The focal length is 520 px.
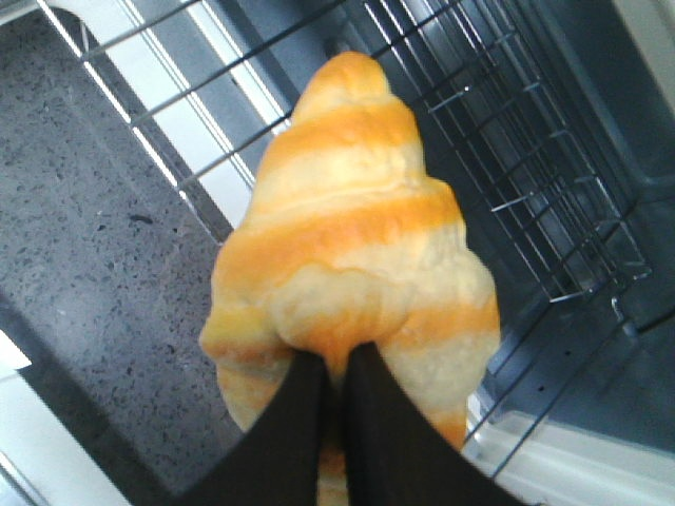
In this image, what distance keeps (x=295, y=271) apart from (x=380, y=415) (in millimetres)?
45

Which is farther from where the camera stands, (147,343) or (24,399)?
(147,343)

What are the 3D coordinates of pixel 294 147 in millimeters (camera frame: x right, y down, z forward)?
(-10, -24, 135)

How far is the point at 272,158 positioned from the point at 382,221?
1.41 inches

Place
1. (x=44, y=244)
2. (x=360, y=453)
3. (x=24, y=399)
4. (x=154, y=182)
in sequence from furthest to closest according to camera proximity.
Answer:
(x=154, y=182) → (x=44, y=244) → (x=24, y=399) → (x=360, y=453)

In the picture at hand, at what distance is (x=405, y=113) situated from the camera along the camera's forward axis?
14.3cm

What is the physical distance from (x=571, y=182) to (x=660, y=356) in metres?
0.133

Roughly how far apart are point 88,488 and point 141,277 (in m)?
0.083

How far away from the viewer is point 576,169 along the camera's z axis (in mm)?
324

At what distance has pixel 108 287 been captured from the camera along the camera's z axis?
8.67 inches

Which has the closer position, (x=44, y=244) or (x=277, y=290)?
(x=277, y=290)

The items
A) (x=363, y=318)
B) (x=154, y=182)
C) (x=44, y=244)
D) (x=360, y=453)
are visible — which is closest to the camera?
(x=360, y=453)

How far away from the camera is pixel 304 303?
11.4 centimetres

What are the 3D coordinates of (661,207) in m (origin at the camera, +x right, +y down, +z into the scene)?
(0.189, -0.020, 0.303)

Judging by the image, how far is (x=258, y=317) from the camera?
0.395 feet

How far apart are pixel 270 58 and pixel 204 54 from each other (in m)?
0.029

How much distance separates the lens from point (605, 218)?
12.71 inches

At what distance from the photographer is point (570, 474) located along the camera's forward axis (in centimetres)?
20.2

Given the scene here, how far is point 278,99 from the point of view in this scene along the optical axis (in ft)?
0.726

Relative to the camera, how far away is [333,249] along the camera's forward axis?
120 millimetres

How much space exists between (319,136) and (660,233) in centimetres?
24.0

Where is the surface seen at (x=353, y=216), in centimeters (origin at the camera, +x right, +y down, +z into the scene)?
(0.5, -0.6, 12.4)

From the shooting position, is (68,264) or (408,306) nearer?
(408,306)
